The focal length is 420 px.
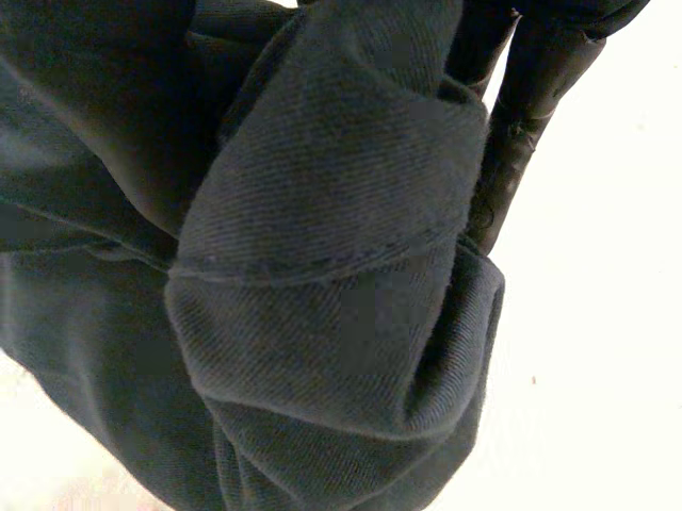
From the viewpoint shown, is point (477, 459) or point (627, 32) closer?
point (477, 459)

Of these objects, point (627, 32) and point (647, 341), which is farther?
point (627, 32)

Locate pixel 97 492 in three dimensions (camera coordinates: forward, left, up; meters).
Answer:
(0.399, 0.230, -0.231)

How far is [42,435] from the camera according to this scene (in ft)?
1.361

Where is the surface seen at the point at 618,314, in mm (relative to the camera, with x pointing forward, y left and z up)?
(457, -309, -69)

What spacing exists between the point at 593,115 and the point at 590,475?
43.5cm

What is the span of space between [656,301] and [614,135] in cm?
22.1

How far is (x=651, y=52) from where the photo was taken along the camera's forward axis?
588mm

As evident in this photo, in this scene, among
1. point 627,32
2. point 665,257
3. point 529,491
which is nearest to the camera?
point 529,491

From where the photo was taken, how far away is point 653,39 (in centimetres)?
59.6

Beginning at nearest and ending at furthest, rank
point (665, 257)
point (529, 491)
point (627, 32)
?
point (529, 491), point (665, 257), point (627, 32)

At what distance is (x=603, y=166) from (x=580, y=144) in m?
0.040

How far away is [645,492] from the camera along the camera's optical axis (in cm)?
39.8

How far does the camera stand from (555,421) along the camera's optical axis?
419mm

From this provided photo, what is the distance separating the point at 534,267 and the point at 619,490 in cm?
23.0

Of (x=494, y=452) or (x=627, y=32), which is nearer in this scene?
(x=494, y=452)

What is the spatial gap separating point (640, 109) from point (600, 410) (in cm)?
40.2

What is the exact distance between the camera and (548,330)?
45.0 centimetres

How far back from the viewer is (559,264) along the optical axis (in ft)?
1.574

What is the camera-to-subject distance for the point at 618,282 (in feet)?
1.548

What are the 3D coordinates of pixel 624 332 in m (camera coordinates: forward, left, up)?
(0.450, -0.311, -0.087)

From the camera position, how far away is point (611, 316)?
456mm

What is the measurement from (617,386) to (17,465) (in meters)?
0.606
